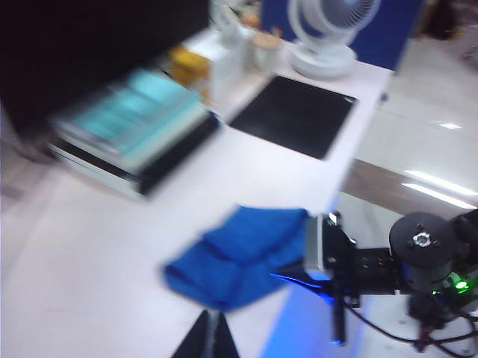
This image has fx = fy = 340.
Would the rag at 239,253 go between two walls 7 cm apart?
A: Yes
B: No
B
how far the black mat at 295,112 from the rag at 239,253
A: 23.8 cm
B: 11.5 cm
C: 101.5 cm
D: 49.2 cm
D
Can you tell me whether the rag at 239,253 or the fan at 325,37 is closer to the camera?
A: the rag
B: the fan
A
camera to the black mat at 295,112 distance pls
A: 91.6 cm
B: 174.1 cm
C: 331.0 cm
A
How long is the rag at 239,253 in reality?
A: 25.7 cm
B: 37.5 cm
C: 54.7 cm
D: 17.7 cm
A
